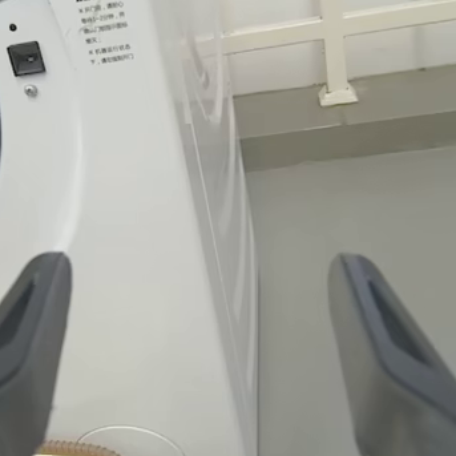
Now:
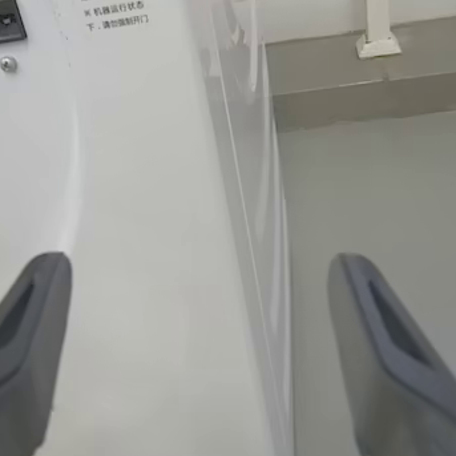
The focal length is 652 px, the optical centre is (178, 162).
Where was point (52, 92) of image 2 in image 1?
[62, 112]
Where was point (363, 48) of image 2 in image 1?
[324, 97]
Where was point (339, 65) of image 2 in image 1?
[303, 112]
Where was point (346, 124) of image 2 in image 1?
[310, 164]
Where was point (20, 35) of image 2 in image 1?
[40, 69]
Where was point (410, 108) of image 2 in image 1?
[366, 149]
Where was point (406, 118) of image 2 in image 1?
[363, 159]
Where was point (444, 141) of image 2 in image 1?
[396, 177]
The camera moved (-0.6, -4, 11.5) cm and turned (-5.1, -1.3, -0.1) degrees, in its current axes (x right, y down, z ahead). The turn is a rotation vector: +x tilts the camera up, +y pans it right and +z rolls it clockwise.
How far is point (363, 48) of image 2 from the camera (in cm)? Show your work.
Same point in image 1: (324, 97)
Lens distortion: small
Without the rotation = (324, 97) rotated by (5.1, 1.3, 0.1) degrees = (342, 37)
Shift in x = 342 - 363 = -21 px
Pixels from centre = 342 - 178 = 164 px
Depth = (focal length * move right - pixels from centre * move ahead) / shift = (652 * (-0.6) - 164 * 11.5) / (-21) = (-391.2 - 1886) / (-21) = -2277.2 / (-21) = 108.4 cm
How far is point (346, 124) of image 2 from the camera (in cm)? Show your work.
Same point in image 1: (310, 164)
Lens distortion: small
Without the rotation = (310, 164) rotated by (5.1, 1.3, 0.1) degrees = (326, 106)
Shift in x = 326 - 346 = -20 px
Pixels from centre = 326 - 178 = 148 px
Depth = (focal length * move right - pixels from centre * move ahead) / shift = (652 * (-0.6) - 148 * 11.5) / (-20) = (-391.2 - 1702) / (-20) = -2093.2 / (-20) = 104.7 cm
